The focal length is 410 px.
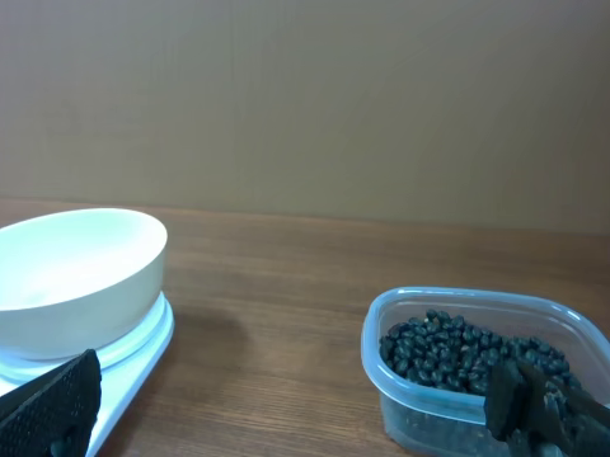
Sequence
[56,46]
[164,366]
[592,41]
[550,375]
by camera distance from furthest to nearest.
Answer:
[56,46] > [592,41] > [164,366] > [550,375]

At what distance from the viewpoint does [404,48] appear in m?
0.53

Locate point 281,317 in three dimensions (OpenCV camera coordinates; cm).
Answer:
(-2.4, 9.0, 41.3)

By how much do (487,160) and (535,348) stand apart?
33.1cm

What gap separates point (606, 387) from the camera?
10.06 inches

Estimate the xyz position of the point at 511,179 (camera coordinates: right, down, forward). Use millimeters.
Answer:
(287, -68, 572)

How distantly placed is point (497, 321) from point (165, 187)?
0.53 meters

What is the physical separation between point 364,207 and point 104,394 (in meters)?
0.43

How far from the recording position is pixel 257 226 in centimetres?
60.9

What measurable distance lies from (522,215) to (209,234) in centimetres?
45.0

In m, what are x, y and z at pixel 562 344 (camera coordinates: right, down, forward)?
(0.189, 0.085, 0.302)

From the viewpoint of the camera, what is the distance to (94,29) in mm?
585

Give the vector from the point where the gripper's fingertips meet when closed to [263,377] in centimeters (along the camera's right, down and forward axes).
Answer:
(-3.3, 8.9, 24.6)

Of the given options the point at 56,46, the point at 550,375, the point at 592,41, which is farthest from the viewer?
the point at 56,46

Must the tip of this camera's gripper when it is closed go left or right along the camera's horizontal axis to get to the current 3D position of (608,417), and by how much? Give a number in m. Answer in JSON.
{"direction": "right", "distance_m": 0.050}

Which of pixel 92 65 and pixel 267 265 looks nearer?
pixel 267 265

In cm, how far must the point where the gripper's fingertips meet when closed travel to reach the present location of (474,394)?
21.0

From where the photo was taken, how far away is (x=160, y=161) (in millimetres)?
653

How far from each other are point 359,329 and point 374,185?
0.890 feet

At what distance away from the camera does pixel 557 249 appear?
542mm

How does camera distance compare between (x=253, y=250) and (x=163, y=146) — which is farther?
(x=163, y=146)

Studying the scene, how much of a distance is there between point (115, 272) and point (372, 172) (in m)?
0.37

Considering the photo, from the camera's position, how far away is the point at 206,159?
63.8 cm

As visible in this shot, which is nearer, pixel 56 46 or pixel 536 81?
pixel 536 81

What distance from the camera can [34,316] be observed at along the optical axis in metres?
0.26

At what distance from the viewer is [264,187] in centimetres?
64.0

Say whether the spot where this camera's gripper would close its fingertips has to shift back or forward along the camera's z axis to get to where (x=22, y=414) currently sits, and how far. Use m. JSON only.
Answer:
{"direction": "back", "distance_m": 0.027}
